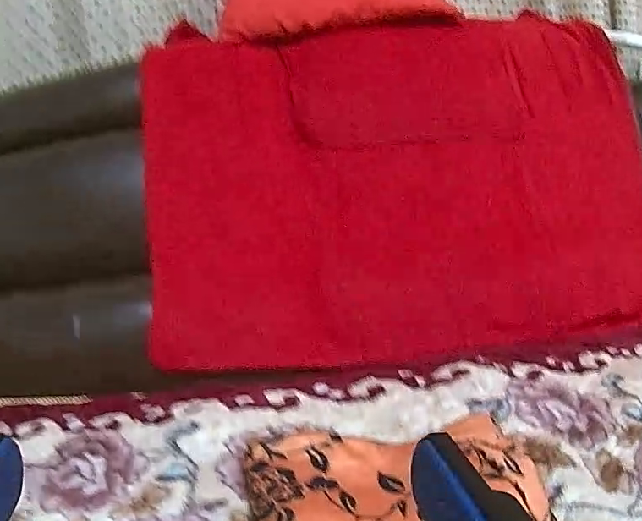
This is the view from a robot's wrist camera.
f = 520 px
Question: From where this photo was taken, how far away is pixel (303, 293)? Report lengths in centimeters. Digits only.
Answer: 67.5

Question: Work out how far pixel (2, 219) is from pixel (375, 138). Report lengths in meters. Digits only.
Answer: 0.574

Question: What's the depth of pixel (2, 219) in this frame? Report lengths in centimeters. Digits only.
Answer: 68.0

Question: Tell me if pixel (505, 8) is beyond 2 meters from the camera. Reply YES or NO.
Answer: NO.

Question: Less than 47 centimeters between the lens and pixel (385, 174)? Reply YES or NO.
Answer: NO.

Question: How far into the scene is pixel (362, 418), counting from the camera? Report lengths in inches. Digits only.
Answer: 20.4

